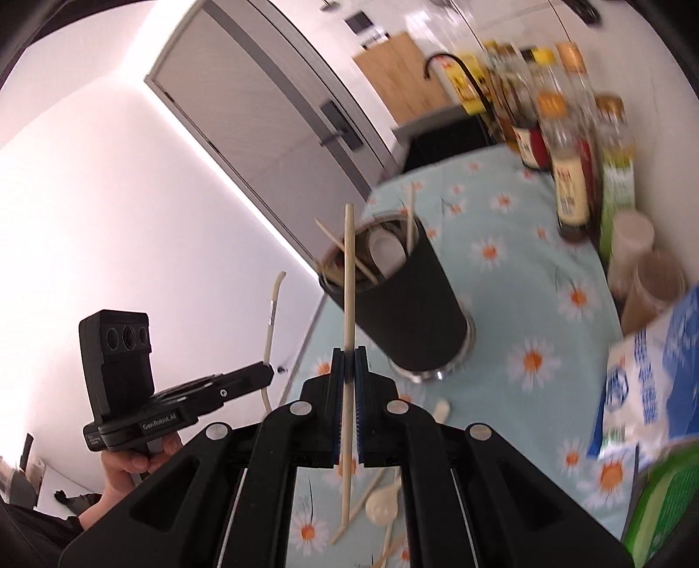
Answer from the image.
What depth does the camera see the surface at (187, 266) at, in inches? The surface at (187, 266) sits about 49.8in away.
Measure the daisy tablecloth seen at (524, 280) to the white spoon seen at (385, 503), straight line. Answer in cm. roughly 30.2cm
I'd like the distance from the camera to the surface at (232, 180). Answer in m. It's roughly 1.495m from the lens.
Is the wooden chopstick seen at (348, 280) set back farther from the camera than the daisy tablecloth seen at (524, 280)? no
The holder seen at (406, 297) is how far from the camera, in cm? The depth is 21.1cm.
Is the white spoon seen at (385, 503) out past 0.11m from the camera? yes
